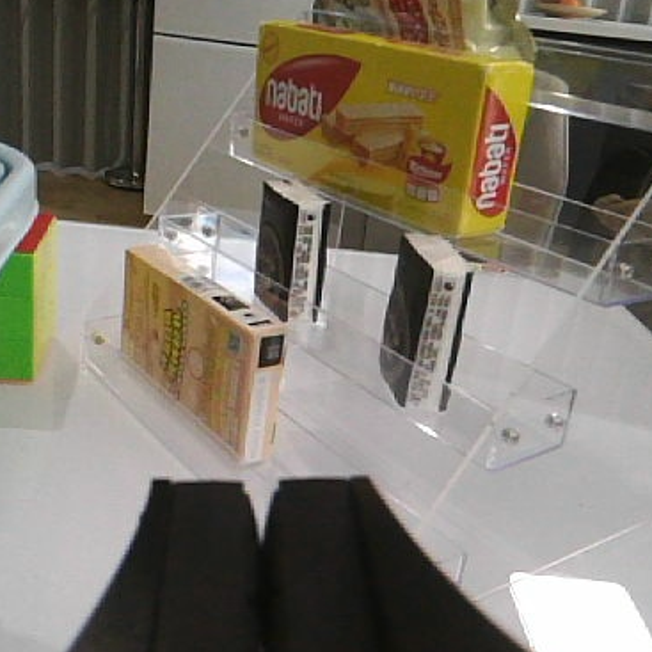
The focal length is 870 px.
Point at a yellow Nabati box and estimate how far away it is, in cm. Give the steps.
Pixel: (405, 128)
Edges: (370, 205), (399, 41)
Apparent size = √((399 − 370)² + (205 − 41)²) = 167 px
Actual size ≈ 9.3 cm
Distance from the camera = focal length × actual size / apparent size = 870 × 9.3 / 167 = 48.4 cm
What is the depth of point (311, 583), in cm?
9.3
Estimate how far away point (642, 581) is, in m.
0.447
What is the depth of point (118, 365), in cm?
60.6
